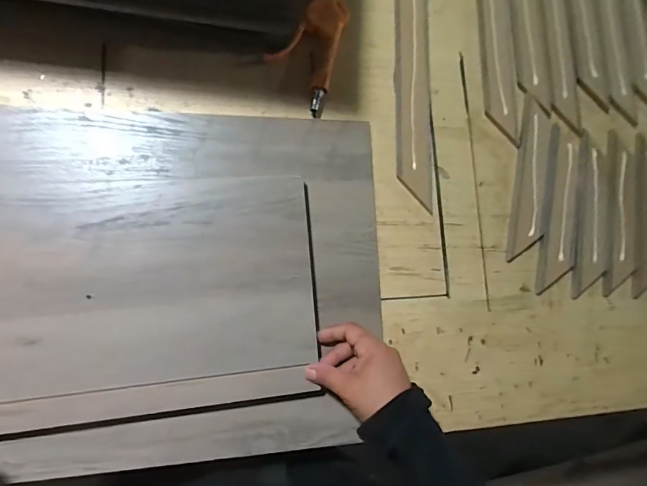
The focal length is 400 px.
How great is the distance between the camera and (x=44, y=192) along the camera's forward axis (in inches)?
16.04

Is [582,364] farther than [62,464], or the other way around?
[582,364]

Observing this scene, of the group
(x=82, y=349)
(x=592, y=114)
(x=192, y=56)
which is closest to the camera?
(x=82, y=349)

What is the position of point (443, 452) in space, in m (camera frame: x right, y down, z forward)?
(0.114, 0.199, 0.386)

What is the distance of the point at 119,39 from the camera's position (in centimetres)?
46.2

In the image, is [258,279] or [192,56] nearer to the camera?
[258,279]

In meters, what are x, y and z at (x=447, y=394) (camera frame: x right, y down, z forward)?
(0.146, 0.178, 0.476)

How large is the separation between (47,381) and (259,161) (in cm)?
29.9

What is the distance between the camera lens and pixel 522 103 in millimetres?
529

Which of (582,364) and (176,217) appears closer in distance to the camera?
(176,217)

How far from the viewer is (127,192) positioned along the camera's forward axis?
41.7 centimetres

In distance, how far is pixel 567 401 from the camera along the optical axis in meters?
0.51

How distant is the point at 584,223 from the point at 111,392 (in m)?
0.58

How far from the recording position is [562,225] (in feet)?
1.69

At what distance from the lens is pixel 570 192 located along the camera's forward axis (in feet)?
1.70

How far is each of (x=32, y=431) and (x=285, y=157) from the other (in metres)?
0.37

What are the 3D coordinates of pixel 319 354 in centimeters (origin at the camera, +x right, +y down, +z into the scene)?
(-0.4, 12.3, 44.5)

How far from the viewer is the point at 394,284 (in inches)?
18.85

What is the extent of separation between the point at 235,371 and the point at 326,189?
22.1 cm

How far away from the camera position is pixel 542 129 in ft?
1.72

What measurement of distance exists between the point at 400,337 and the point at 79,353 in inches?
13.19

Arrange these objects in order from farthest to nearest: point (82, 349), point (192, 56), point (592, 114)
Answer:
point (592, 114) > point (192, 56) > point (82, 349)

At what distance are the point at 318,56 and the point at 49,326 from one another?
16.24 inches
